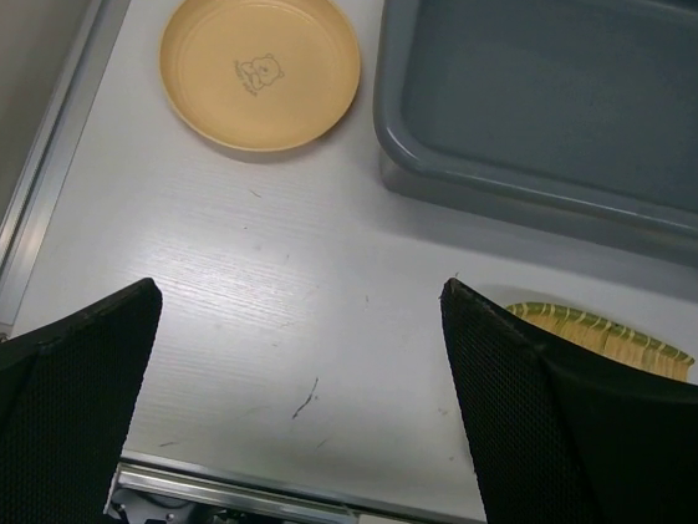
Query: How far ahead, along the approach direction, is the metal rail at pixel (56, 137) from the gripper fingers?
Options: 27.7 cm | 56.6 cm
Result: 27.7 cm
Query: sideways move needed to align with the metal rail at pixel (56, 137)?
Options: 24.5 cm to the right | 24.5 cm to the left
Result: 24.5 cm to the left
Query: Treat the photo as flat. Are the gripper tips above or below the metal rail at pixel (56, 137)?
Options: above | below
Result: below
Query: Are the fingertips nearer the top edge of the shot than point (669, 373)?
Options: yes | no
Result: yes
